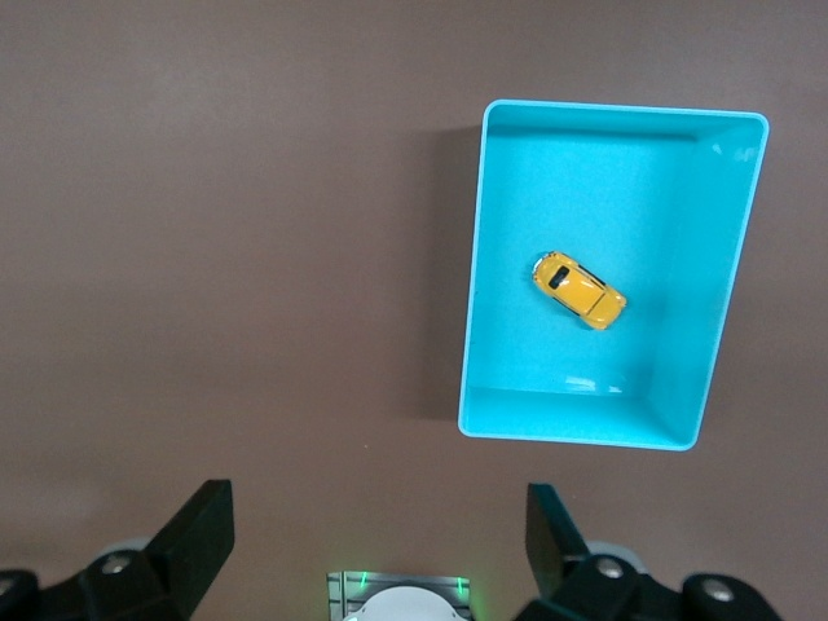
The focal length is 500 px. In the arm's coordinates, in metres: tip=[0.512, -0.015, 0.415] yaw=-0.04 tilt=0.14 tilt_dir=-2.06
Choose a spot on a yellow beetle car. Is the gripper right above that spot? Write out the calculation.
Yellow beetle car: at (559, 274)
Spot straight below the gripper: (426, 275)
Offset right in the picture ≈ 0.141 m
Offset up in the picture ≈ 0.007 m
Picture right, in the arm's axes = (cos(yaw), sin(yaw)) = (cos(-0.04), sin(-0.04)) = (0.999, -0.040)
Picture up, in the arm's axes = (-sin(yaw), cos(yaw)) = (0.040, 0.999)
Move = offset right · picture right + offset up · picture up = 0.141 · (0.999, -0.040) + 0.007 · (0.040, 0.999) = (0.141, 0.001) m
Target = tip + move = (0.512, -0.015) + (0.141, 0.001) = (0.653, -0.014) m
Distance to move = √(0.141² + 0.001²) = 0.141 m
Lined up (within 0.02 m)? 0.141 ≥ 0.02, so no
